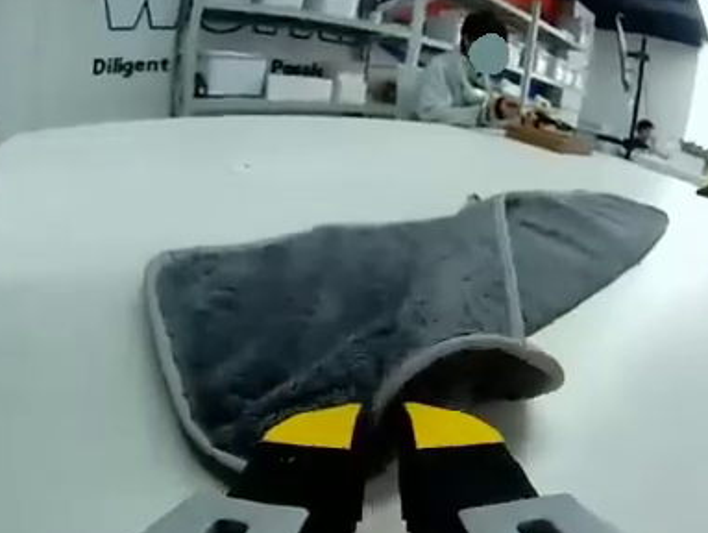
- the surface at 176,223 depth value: 31.1 cm
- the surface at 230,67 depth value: 206.7 cm
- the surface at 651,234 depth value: 43.0 cm
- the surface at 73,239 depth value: 26.0 cm
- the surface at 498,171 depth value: 67.9 cm
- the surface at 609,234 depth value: 39.4 cm
